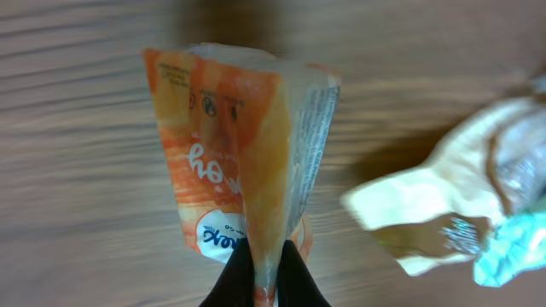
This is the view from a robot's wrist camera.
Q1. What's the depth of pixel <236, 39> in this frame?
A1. 131 millimetres.

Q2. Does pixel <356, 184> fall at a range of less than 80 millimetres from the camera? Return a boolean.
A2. False

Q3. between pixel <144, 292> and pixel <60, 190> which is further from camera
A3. Pixel <144, 292>.

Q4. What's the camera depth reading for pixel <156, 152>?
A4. 156 millimetres.

